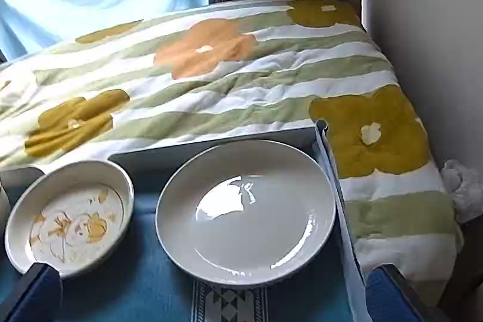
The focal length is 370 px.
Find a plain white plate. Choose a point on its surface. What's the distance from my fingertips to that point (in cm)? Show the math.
Where the fingertips would meet: at (215, 264), depth ≈ 12.9 cm
Plain white plate: at (245, 213), depth ≈ 37.7 cm
Forward = object depth - fingertip depth = 37.7 - 12.9 = 24.8 cm
Right of the fingertips ≈ 3.3 cm
Down from the fingertips ≈ 1.6 cm
Straight-line distance = √(forward² + right² + down²) = √(24.8² + 3.3² + 1.6²) = 25.1 cm
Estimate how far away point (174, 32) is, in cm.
108.1
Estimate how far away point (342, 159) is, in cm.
62.6
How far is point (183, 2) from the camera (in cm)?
144.7
